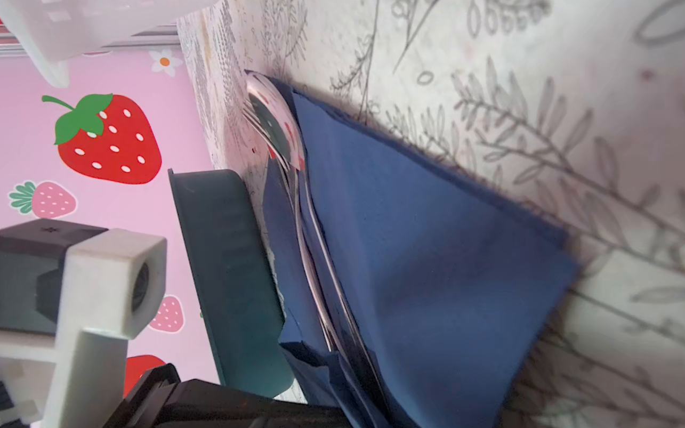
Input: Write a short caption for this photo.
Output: Fork and spoon on a blue napkin
Input: For this image, determine the depth of the teal tray at (229,277).
Output: 13.0 in.
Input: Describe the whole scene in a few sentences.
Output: A metal spoon and fork lie together on a folded blue napkin, on a pale surface printed with grey leafy sprigs. Beside them are a dark green container and a pink surface decorated with strawberries, with part of a white object at the top. Black and white gripper parts show at the lower left, and the view is tilted sideways.
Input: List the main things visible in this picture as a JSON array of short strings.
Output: ["spoon", "fork", "blue napkin", "dark green container", "pink surface with strawberry pattern", "pale surface with leaf pattern", "white object at the top edge", "black and white gripper parts"]
Input: How far are the teal tray at (229,277) and the utensils at (275,126) from each other?
Output: 7.7 in.
